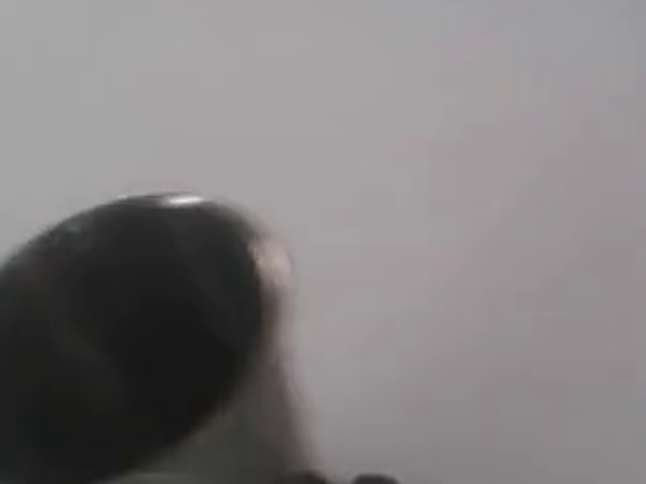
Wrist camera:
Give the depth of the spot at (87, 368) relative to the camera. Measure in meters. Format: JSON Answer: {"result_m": 0.294}
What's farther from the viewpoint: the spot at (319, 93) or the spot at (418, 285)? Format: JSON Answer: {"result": "spot at (319, 93)"}
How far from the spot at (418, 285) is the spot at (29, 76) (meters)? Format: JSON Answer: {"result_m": 0.250}
